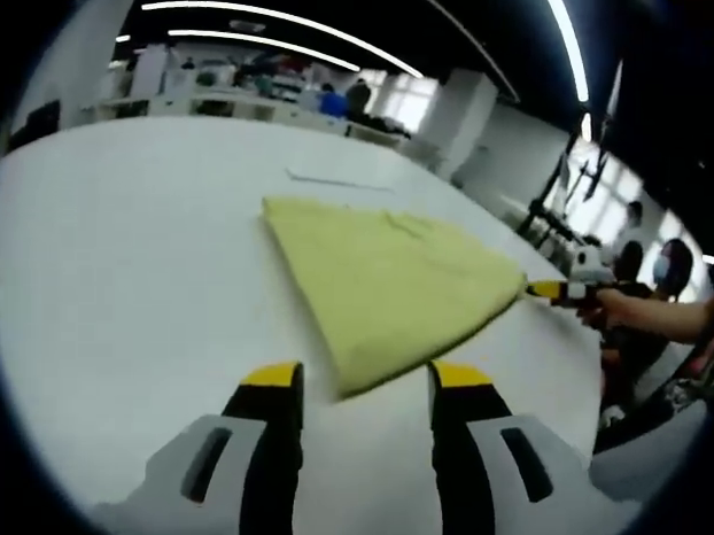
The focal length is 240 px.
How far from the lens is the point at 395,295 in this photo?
21.3 centimetres

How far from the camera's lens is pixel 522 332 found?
0.813ft

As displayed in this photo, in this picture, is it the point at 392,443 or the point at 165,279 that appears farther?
the point at 165,279

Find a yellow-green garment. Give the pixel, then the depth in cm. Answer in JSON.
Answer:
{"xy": [388, 279], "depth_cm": 23.0}

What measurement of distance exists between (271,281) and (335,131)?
2.401 meters

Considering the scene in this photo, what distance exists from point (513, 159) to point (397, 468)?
4.935 meters

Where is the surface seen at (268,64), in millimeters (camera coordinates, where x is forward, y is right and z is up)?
(3733, -2025, 4463)

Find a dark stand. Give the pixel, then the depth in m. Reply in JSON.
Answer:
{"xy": [542, 207], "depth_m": 0.755}

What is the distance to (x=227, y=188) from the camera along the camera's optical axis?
273mm

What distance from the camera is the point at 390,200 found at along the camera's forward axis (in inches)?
17.52

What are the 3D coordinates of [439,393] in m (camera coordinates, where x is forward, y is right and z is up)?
(0.078, 0.030, -0.047)

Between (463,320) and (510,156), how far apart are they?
4805mm

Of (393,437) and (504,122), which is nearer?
(393,437)

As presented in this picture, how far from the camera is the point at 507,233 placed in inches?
25.65

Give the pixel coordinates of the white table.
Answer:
(124, 245)

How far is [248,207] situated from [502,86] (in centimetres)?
506.3

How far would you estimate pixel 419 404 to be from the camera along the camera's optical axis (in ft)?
0.458

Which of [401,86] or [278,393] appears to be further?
[401,86]

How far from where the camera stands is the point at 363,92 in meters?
3.677

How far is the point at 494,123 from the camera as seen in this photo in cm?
362.2
